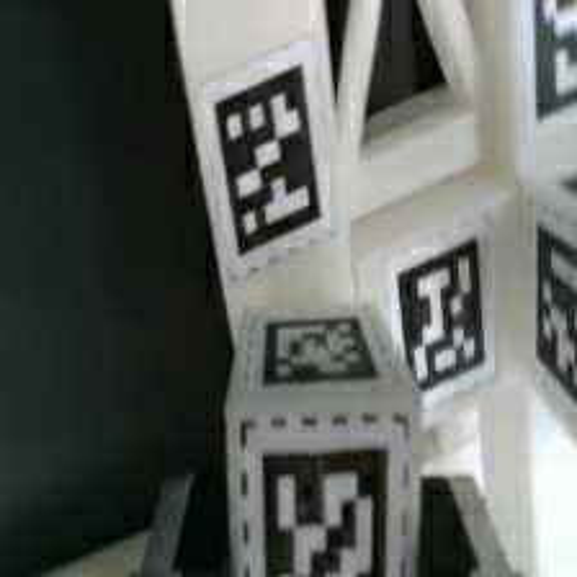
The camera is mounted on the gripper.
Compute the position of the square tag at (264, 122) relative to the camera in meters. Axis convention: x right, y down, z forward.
(-0.006, -0.020, 0.091)
